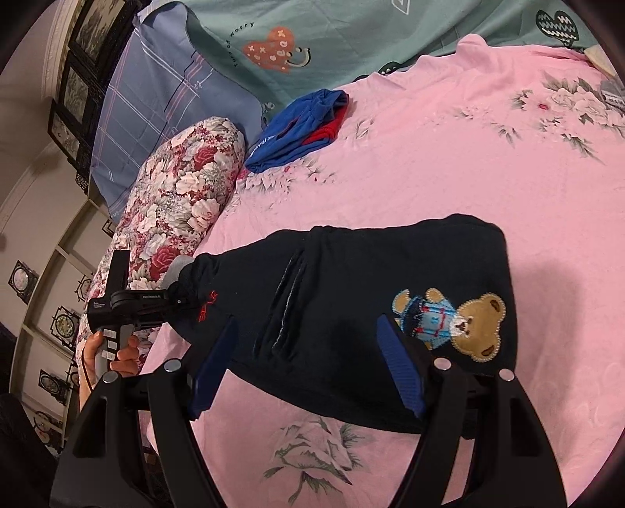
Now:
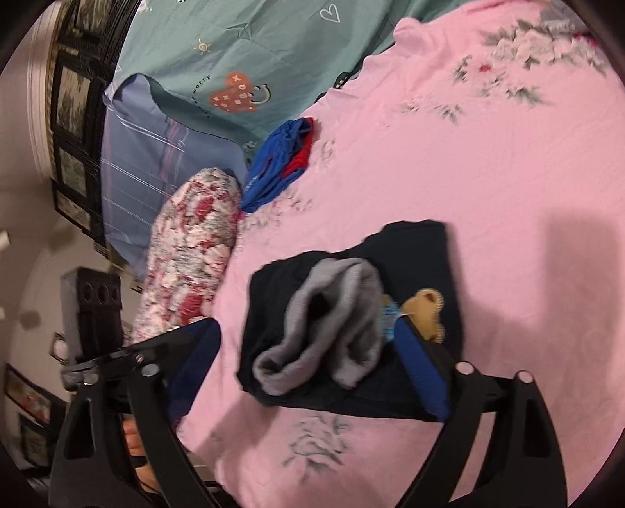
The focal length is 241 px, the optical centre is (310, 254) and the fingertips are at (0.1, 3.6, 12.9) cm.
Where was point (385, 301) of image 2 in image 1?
[434, 296]
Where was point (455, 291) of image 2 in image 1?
[515, 303]
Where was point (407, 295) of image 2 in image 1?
[468, 296]
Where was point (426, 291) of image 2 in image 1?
[492, 297]
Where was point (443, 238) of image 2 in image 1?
[504, 247]
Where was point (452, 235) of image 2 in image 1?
[505, 248]
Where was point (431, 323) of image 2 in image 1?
[490, 333]
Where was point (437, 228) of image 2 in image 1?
[500, 234]
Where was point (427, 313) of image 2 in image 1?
[488, 320]
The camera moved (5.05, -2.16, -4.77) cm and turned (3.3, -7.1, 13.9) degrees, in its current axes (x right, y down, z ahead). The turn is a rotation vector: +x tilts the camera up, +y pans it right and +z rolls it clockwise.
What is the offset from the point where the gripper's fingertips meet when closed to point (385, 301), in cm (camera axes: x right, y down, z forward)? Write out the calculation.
Match in image 1: (434, 296)
Lens distortion: too large to triangulate
Depth by eye ≈ 16.9 cm
Right of the camera ≈ 5.5 cm
Down from the camera ≈ 3.5 cm
From the fingertips = (right, down, depth) - fingertips = (5.5, 3.5, 16.9) - (0.1, 3.6, 12.9) = (5.4, -0.1, 4.0) cm
Between the fingers? no
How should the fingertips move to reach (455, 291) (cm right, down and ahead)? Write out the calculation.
Match in image 1: (515, 303)
Lens distortion: too large to triangulate
Depth by eye ≈ 13.9 cm
Right of the camera ≈ 9.8 cm
Down from the camera ≈ 2.5 cm
From the fingertips = (right, down, depth) - fingertips = (9.8, 2.5, 13.9) - (0.1, 3.6, 12.9) = (9.7, -1.1, 1.0) cm
Between the fingers? no
